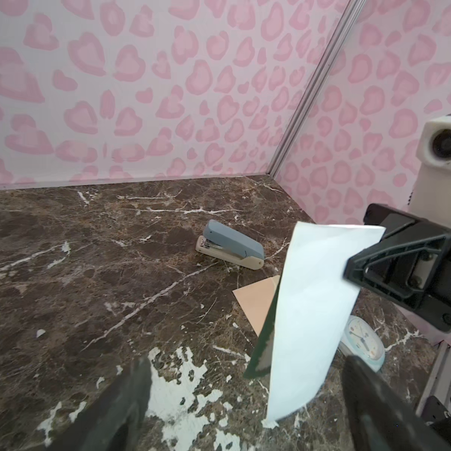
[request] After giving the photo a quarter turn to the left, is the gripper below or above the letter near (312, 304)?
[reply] below
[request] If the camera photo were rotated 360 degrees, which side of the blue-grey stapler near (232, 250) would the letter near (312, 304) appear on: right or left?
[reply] right
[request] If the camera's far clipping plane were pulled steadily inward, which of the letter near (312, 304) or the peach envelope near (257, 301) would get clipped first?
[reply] the peach envelope
